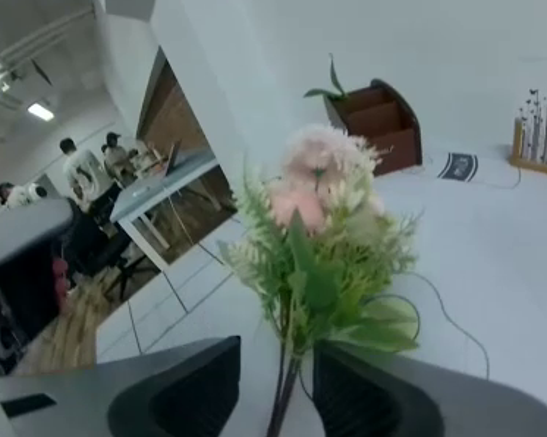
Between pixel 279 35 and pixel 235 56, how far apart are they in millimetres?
158

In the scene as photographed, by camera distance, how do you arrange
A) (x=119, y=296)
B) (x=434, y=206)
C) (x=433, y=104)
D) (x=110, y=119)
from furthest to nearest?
(x=110, y=119)
(x=119, y=296)
(x=433, y=104)
(x=434, y=206)

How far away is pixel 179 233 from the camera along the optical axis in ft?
8.215

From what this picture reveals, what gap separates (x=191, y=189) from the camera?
11.419ft

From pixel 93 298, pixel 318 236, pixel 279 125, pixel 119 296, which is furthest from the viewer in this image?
pixel 93 298

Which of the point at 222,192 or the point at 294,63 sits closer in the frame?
the point at 294,63

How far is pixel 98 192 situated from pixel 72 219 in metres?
0.717

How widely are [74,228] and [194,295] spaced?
6.693 ft

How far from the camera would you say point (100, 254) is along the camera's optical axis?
163.2 cm

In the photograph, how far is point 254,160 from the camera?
30.96 inches

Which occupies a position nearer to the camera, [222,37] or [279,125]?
[222,37]

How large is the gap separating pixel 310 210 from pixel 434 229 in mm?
144

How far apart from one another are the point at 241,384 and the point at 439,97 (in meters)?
0.591

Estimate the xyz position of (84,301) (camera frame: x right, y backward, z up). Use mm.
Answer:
(-2246, -2069, -954)

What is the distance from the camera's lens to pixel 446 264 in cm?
15.4

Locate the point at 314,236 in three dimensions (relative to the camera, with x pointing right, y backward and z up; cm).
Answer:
(2.6, -13.9, -1.2)

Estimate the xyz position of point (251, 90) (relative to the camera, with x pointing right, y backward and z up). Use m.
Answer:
(-0.077, -0.703, 0.440)

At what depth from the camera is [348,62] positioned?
49.1 cm

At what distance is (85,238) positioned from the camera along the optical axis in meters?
1.596

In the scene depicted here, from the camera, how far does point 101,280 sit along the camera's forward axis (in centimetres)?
226.9

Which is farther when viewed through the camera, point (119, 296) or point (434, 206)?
point (119, 296)

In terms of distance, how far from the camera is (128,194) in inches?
52.70

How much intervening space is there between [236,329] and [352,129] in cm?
28.9
